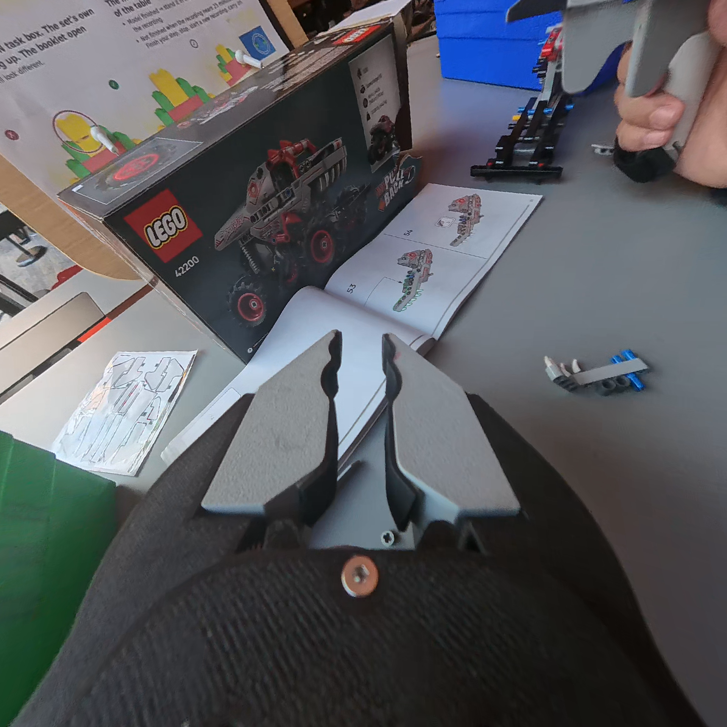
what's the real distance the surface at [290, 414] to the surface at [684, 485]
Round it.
around 20cm
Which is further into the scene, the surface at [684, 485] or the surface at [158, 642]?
the surface at [684, 485]
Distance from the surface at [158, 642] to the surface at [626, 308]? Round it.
around 28cm
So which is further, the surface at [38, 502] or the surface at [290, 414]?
the surface at [38, 502]
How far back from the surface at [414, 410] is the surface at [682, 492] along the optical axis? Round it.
around 6cm
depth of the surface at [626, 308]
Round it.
around 21cm
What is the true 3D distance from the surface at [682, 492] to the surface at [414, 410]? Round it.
around 17cm
